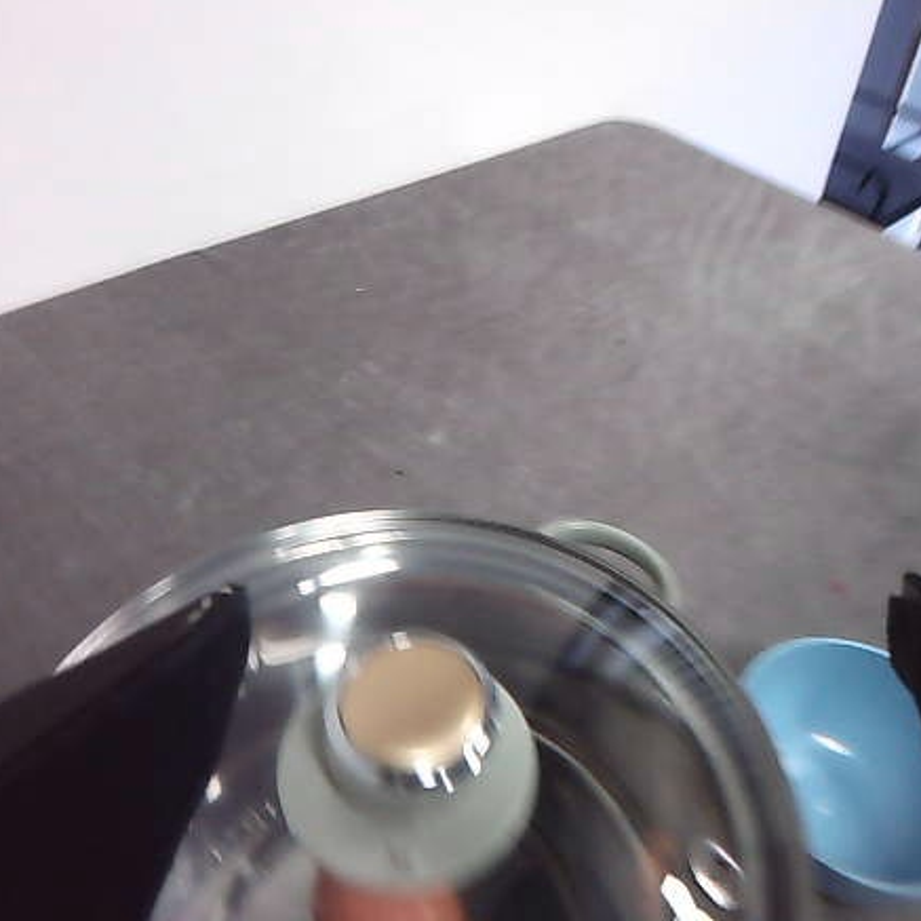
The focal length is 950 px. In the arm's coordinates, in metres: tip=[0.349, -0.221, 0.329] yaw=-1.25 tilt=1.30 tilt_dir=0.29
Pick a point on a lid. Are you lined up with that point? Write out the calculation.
Lid: pixel (580, 648)
Where the gripper would land if it went straight down: below the image
Gap right in the image ~ 0.024 m
Gap up in the image ~ 0.155 m
Image right, in the arm's axes = (cos(yaw), sin(yaw)) = (cos(-1.25), sin(-1.25)) = (0.315, -0.949)
Image up, in the arm's axes = (-sin(yaw), cos(yaw)) = (0.949, 0.315)
Move = gap right * image right + gap up * image up = 0.024 * (0.315, -0.949) + 0.155 * (0.949, 0.315) = (0.155, 0.026) m
Target = tip + move = (0.349, -0.221) + (0.155, 0.026) = (0.504, -0.195) m
Length of the move = sqrt(0.155**2 + 0.026**2) = 0.157 m
Lined up (within 0.02 m)? 0.157 >= 0.02, so no
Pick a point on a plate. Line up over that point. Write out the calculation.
Plate: pixel (858, 763)
Where the gripper would land if it went straight down: below the image
Gap right in the image ~ 0.171 m
Gap up in the image ~ 0.184 m
Image right, in the arm's axes = (cos(yaw), sin(yaw)) = (cos(-1.25), sin(-1.25)) = (0.315, -0.949)
Image up, in the arm's axes = (-sin(yaw), cos(yaw)) = (0.949, 0.315)
Move = gap right * image right + gap up * image up = 0.171 * (0.315, -0.949) + 0.184 * (0.949, 0.315) = (0.228, -0.104) m
Target = tip + move = (0.349, -0.221) + (0.228, -0.104) = (0.577, -0.325) m
Length of the move = sqrt(0.228**2 + (-0.104)**2) = 0.251 m
Lined up before the move (within 0.02 m)? 0.251 >= 0.02, so no
